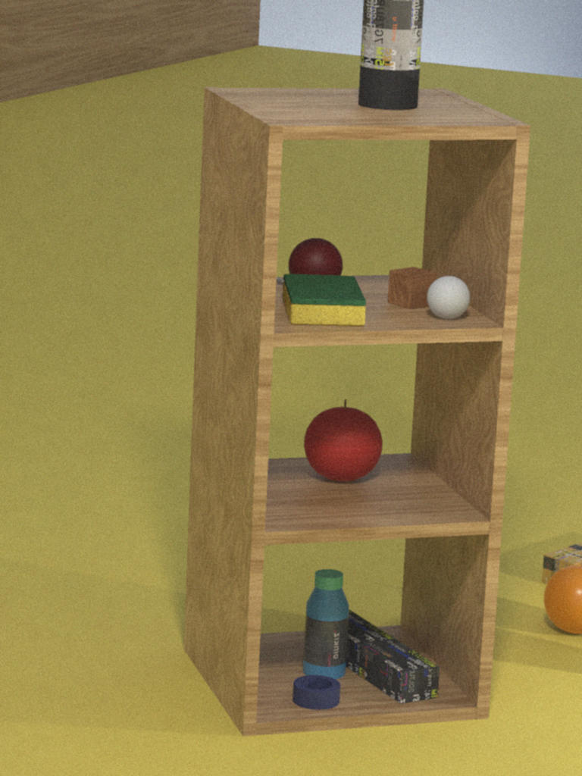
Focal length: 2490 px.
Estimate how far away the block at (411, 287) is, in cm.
261.8
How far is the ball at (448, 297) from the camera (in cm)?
249.0
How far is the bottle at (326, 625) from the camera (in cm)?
263.1
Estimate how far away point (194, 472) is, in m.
2.657
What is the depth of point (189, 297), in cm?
440.0
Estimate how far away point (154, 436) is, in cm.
353.5
